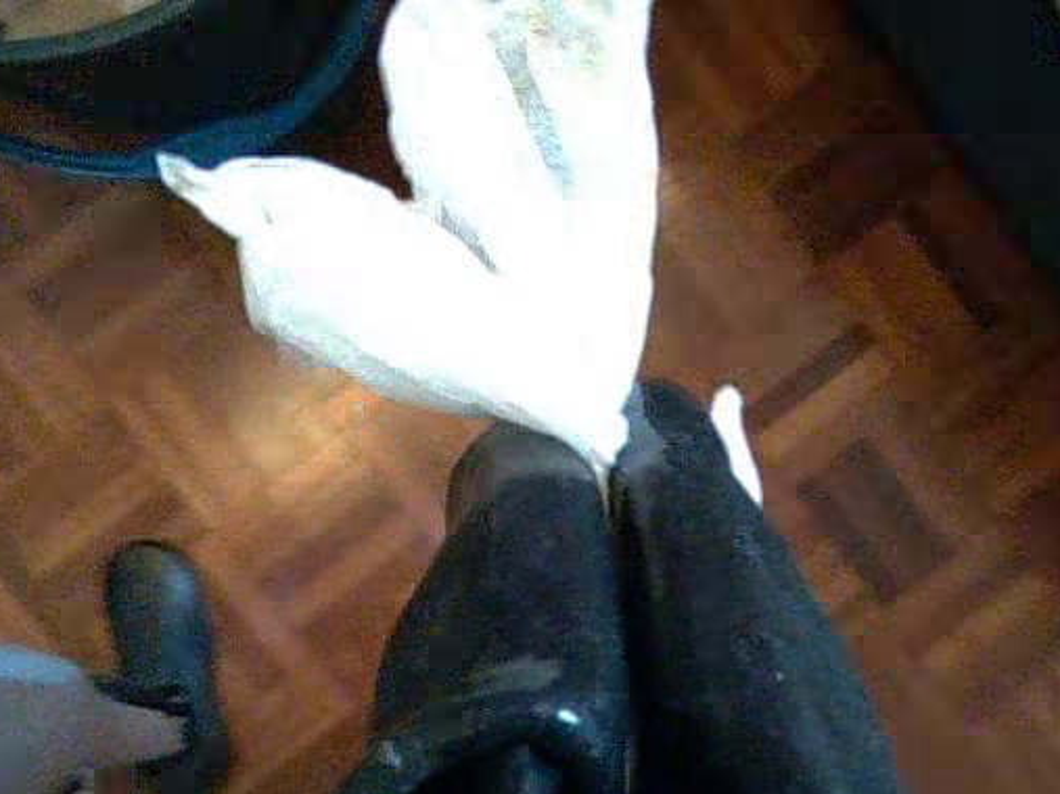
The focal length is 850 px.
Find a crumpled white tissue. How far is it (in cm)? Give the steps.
Position in the image: (481, 270)
Opposite edges: (231, 237), (653, 237)
Apparent span = 653 − 231 = 422 px
Actual span ≈ 4.3 cm
Depth = focal length × actual span / apparent span = 850 × 4.3 / 422 = 8.7 cm
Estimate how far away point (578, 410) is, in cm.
7.9
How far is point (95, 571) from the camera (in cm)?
65.6
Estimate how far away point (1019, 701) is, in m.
0.75
